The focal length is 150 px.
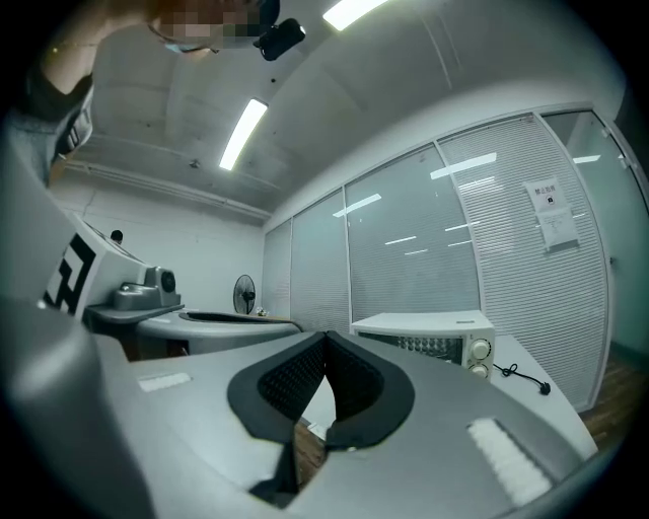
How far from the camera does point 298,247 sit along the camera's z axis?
2.18 m

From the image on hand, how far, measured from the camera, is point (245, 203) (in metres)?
2.89

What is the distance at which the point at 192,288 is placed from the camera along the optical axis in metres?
2.08

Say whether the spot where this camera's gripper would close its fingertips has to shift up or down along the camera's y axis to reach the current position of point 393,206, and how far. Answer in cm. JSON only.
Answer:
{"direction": "up", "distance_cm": 51.0}

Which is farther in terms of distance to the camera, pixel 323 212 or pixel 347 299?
pixel 323 212

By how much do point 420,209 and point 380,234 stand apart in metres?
0.39

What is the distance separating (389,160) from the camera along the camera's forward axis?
4.217 ft

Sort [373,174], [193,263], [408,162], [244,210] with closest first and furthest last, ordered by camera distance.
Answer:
[408,162], [373,174], [193,263], [244,210]

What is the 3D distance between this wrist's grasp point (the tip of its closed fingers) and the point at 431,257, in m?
1.16

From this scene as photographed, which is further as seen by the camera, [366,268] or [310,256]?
[310,256]

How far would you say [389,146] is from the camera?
1299 millimetres

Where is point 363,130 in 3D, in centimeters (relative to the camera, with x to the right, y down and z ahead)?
(44.5, -158.4, 153.6)

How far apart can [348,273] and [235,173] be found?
2.54m

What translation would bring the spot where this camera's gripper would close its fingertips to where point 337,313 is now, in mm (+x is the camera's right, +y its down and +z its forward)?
(108, 520, 1426)

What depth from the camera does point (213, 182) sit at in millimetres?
2453

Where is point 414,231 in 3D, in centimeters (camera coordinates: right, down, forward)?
(67.7, -21.1, 109.3)

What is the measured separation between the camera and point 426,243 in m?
1.02

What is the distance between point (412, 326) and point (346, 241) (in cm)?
124.9

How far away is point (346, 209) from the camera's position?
163.1 centimetres

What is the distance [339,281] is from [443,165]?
141.9 cm

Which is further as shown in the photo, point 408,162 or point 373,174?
point 373,174

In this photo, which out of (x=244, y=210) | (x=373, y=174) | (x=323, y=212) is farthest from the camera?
(x=244, y=210)

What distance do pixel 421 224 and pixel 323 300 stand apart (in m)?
1.24

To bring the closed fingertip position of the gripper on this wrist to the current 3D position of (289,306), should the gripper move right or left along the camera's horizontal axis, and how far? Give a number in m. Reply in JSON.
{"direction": "left", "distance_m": 0.552}

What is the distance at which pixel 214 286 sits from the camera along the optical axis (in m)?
2.35

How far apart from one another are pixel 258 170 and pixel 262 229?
1.25 m

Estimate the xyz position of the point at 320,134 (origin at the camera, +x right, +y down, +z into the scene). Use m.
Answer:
(-0.099, -1.917, 1.978)
